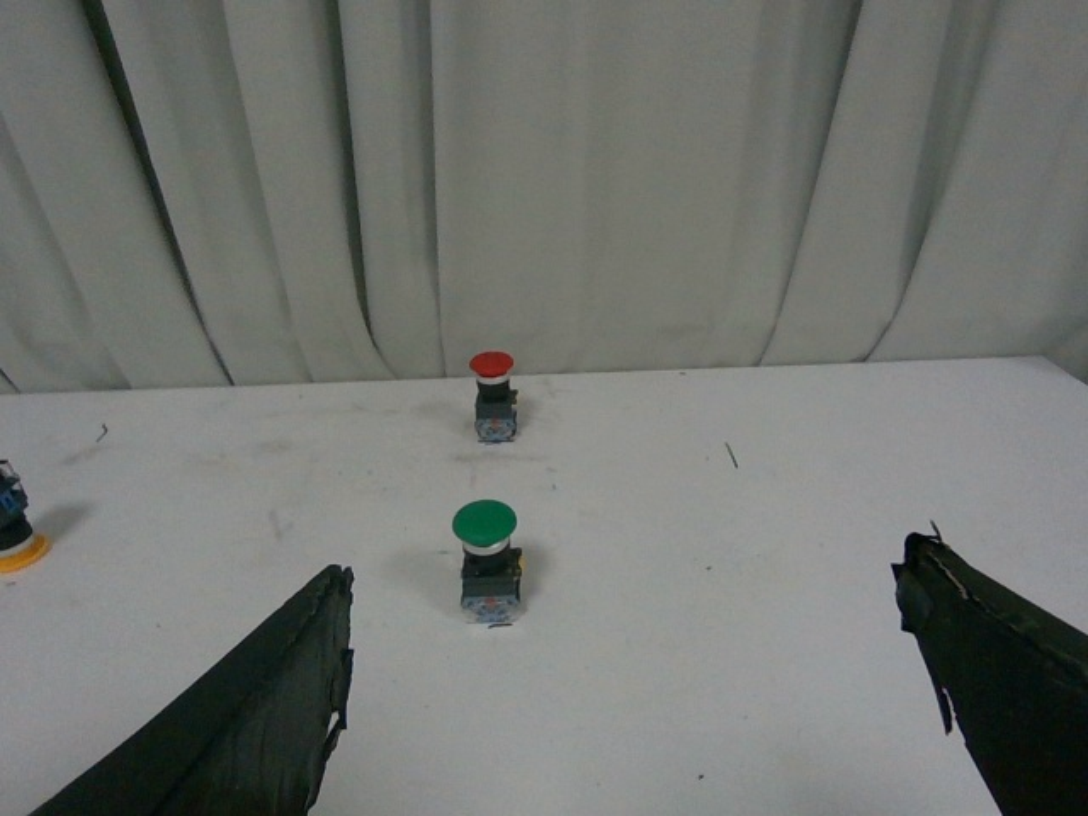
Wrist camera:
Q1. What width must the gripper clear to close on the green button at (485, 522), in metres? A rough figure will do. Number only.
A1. 0.04

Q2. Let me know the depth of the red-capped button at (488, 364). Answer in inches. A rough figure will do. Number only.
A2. 23

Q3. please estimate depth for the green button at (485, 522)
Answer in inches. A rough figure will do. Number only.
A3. 16

